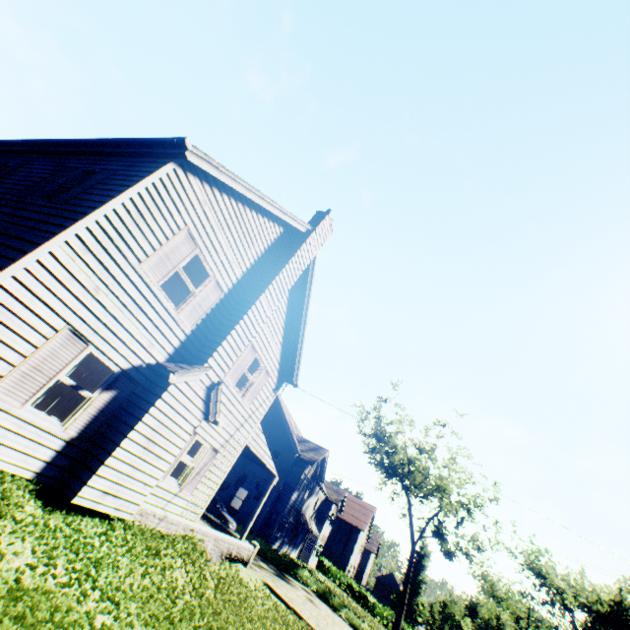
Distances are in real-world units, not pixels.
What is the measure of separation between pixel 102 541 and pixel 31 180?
30.9 ft

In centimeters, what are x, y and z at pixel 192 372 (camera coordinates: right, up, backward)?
(-332, -156, -852)

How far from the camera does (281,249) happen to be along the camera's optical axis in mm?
12055

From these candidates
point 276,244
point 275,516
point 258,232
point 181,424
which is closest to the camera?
point 181,424

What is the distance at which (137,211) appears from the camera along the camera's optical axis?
699 cm

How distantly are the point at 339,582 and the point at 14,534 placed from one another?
152 ft

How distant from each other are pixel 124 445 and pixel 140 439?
0.39 meters

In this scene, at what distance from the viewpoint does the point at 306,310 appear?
556 inches

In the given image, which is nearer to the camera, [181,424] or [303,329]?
[181,424]

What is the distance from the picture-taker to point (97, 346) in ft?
22.8

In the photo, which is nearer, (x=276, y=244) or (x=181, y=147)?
(x=181, y=147)

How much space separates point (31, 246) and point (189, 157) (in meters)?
3.66

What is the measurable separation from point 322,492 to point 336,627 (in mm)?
20050

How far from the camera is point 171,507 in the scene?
10242 mm

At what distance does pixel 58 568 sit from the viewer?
5754 millimetres

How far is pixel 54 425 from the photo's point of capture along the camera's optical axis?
6.56 metres

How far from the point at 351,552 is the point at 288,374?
142ft

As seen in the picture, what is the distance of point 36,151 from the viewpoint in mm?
10438

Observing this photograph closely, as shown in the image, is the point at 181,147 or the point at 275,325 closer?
the point at 181,147

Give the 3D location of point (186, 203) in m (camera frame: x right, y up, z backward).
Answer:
(-3.27, 2.84, -8.02)

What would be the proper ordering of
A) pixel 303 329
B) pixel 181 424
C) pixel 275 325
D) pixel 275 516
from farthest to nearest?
pixel 275 516 > pixel 303 329 > pixel 275 325 > pixel 181 424

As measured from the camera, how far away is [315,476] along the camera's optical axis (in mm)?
29641

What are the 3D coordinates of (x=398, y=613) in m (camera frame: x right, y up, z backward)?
(7.30, -26.22, -27.64)
